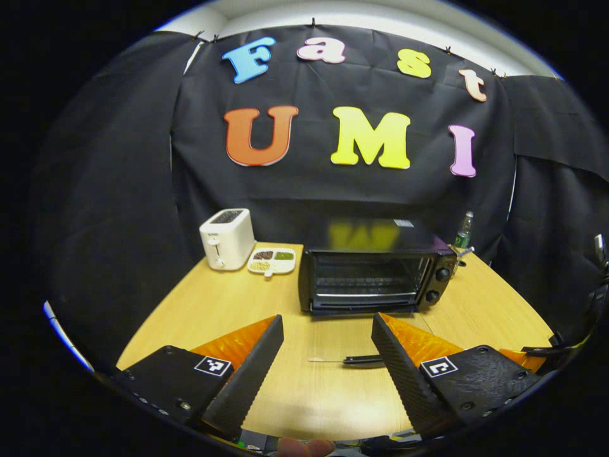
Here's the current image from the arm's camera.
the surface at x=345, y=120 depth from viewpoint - 69.3 centimeters
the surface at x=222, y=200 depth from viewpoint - 80.2 centimeters
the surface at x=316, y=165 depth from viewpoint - 75.7 centimeters
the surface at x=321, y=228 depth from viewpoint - 46.2 centimeters
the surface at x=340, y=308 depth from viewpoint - 41.0 centimeters
